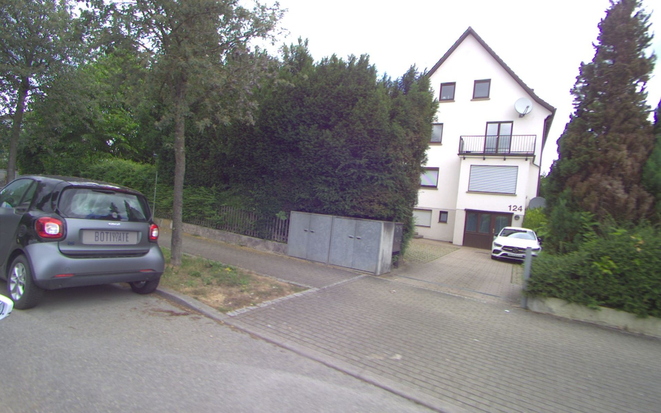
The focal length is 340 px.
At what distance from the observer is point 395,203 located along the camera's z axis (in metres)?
9.02

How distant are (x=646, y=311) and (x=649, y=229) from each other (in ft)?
5.44

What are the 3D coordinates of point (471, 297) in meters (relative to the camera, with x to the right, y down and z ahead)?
(2.87, 1.62, 6.99)

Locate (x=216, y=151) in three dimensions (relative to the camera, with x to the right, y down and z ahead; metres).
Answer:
(-3.60, -1.92, 10.54)

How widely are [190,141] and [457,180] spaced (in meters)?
16.2

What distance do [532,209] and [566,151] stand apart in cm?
1247

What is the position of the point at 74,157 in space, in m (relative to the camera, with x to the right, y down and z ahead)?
(-12.14, -2.65, 16.01)

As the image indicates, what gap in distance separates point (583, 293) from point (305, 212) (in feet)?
21.0

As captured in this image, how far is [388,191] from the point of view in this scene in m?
8.92

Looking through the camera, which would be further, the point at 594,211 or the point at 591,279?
the point at 594,211

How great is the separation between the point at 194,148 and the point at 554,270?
10.4 meters

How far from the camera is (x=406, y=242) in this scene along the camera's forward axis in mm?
9951

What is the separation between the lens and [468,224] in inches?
788

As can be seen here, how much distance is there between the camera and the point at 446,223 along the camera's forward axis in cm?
2164

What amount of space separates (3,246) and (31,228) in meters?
0.59

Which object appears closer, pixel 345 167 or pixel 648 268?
pixel 648 268

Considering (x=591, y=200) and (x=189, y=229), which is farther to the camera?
(x=189, y=229)

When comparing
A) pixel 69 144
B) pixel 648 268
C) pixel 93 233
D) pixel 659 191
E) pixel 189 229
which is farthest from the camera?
pixel 69 144

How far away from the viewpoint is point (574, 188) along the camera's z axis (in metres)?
7.09

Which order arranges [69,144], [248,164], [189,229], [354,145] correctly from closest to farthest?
1. [354,145]
2. [248,164]
3. [189,229]
4. [69,144]

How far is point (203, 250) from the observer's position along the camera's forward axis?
909 cm

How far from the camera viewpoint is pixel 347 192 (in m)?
9.08

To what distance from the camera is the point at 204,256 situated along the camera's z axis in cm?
832
